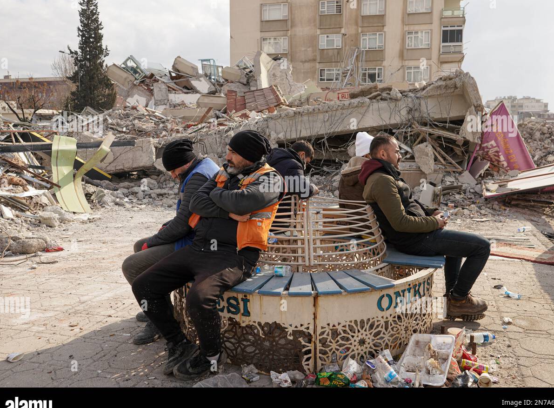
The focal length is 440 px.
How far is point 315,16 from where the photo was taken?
116ft

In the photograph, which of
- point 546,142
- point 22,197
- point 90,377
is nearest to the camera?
point 90,377

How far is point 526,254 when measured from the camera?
6098 mm

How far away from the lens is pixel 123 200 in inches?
460

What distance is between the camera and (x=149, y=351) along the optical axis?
3.37 m

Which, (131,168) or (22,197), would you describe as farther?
(131,168)

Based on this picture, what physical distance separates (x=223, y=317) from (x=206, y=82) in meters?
24.6

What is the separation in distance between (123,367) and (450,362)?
2243mm

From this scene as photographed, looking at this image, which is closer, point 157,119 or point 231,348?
point 231,348

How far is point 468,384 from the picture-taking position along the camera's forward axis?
270 centimetres

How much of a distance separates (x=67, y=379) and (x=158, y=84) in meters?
25.7

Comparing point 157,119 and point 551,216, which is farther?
point 157,119

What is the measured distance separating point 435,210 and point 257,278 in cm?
173

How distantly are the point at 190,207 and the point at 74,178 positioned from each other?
8.73 metres

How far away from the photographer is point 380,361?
280 centimetres

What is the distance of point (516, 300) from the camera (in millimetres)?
4345

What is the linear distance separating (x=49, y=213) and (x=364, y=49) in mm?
31682

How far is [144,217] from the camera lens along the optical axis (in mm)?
10246

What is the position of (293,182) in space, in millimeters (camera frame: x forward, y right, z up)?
(3609, 135, 177)

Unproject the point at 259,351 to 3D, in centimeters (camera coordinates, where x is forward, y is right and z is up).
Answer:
(295, -12, -100)

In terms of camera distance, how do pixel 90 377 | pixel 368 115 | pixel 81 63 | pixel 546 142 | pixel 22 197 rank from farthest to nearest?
pixel 81 63, pixel 546 142, pixel 368 115, pixel 22 197, pixel 90 377

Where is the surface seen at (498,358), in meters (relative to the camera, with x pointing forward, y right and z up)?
(3.15, 1.62, -1.13)
